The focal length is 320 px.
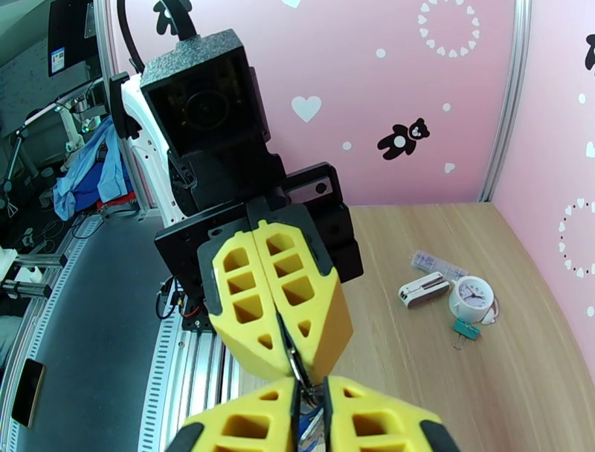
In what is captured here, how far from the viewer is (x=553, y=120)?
52.9 centimetres

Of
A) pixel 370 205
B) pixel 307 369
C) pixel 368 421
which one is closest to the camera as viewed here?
pixel 368 421

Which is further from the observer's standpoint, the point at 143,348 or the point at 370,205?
the point at 370,205

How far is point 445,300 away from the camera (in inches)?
22.41

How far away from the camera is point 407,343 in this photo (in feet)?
1.651

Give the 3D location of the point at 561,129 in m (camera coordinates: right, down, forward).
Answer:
(0.597, -0.246, 0.506)

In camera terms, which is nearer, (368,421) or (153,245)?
(368,421)

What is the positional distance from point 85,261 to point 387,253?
0.749m

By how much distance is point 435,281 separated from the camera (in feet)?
1.885

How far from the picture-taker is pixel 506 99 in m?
0.683

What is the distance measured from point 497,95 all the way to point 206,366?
957mm

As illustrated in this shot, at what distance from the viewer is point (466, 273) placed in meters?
0.600

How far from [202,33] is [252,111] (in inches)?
24.92

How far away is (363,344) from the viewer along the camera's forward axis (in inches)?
19.96

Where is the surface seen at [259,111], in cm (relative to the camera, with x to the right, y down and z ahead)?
(-2.0, -5.1, 12.1)

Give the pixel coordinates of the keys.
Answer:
(306, 425)

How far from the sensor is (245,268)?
5.03 inches

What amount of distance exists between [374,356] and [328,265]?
0.427 metres
